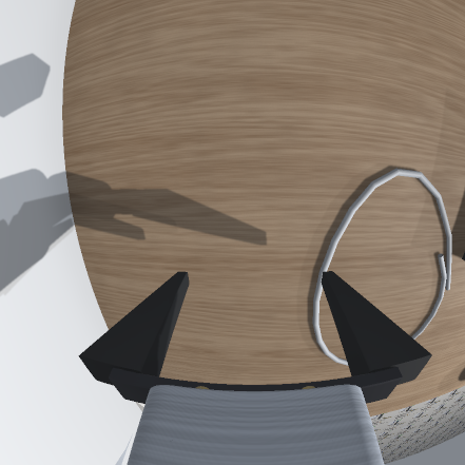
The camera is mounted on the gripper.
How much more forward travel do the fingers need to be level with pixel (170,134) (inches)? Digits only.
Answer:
1.6
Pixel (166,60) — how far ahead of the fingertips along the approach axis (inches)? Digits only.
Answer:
1.8
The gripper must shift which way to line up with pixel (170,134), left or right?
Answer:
left
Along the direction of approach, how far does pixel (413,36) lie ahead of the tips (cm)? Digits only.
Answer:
3.9
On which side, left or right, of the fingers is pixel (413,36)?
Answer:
right
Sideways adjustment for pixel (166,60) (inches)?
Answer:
left by 2.4
